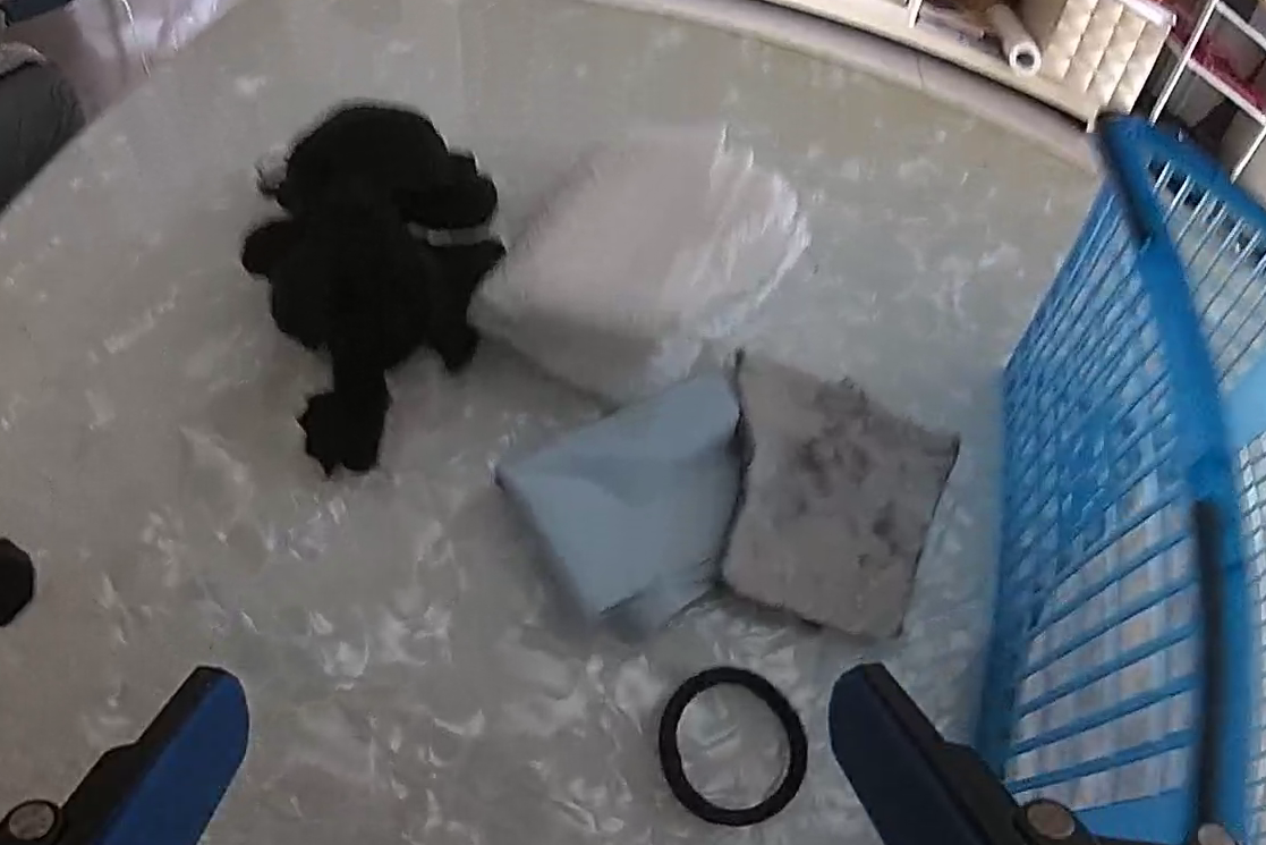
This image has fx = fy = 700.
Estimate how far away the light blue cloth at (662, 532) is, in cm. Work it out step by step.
Real span ~ 6.4 cm
Endpoints: (609, 413), (694, 602)
Span in pixels = sqrt((694 - 609)**2 + (602 - 413)**2) = 207 px
Depth = focal length * real span / span in pixels = 700 * 6.4 / 207 = 21.6 cm
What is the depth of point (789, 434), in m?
0.226
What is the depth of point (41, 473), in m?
0.225
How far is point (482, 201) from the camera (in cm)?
24.1
